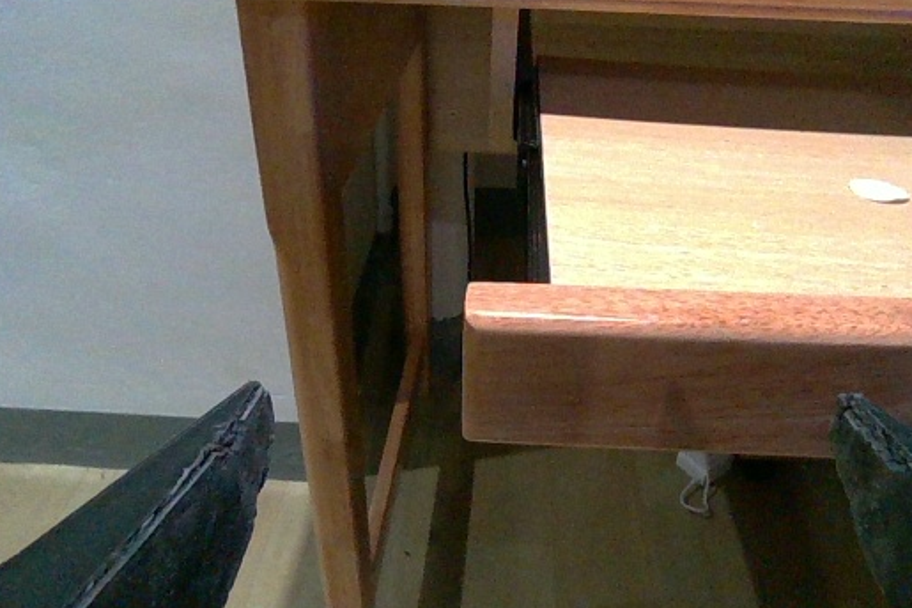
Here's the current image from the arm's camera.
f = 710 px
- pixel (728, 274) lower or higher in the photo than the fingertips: Higher.
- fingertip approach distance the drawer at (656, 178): 20.7cm.
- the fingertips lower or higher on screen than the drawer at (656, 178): Lower.
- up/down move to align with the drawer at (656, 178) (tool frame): 5.1cm down.
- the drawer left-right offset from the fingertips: 6.4cm to the right.
